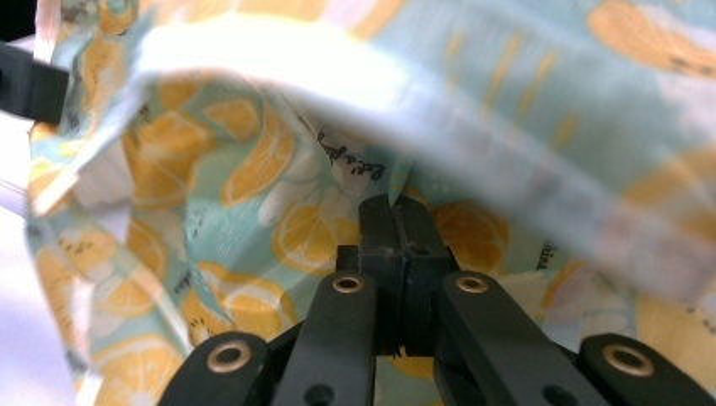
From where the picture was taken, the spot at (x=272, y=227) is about 123 millimetres away.
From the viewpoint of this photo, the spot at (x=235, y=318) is 119 millimetres away.
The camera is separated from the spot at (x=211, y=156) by 140 millimetres.
